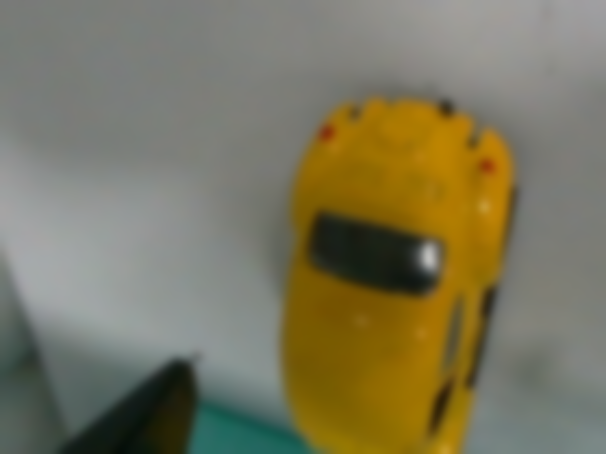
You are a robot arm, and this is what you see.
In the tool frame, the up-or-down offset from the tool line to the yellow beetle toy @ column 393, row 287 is 9 mm up.
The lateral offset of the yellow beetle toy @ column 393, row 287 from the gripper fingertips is 5 mm to the left.
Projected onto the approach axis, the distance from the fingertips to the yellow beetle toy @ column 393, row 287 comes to 10 mm.
